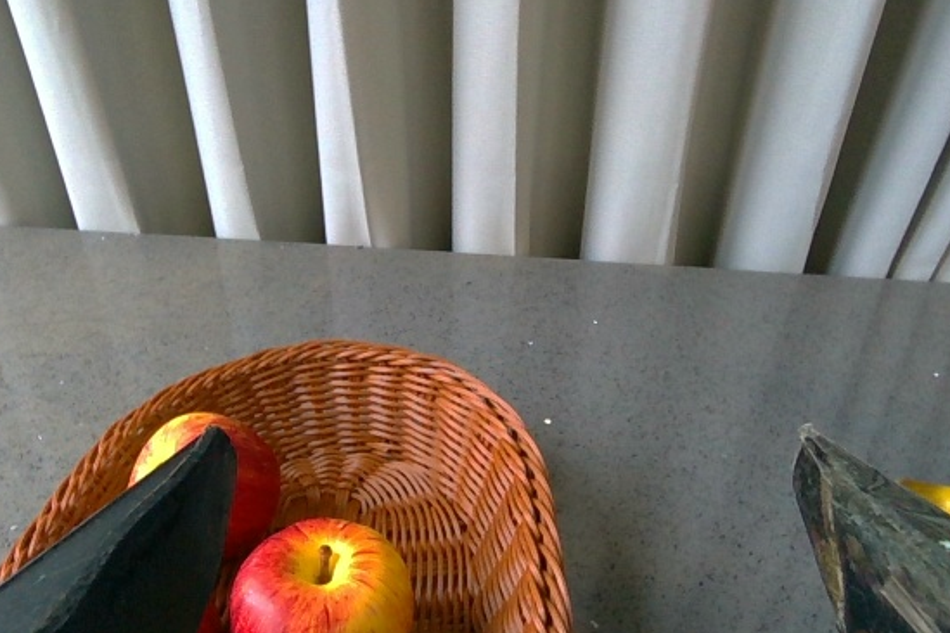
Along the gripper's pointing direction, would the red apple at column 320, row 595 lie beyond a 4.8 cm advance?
Yes

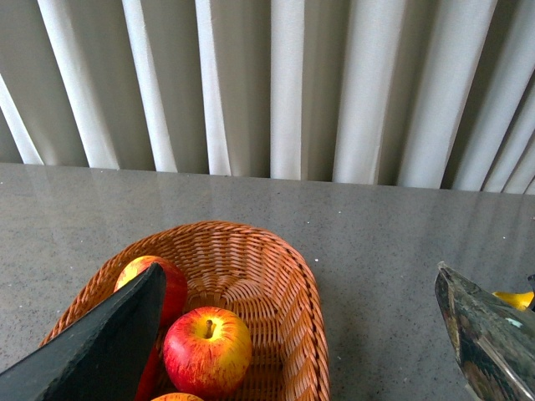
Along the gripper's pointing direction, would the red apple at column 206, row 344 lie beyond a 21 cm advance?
No

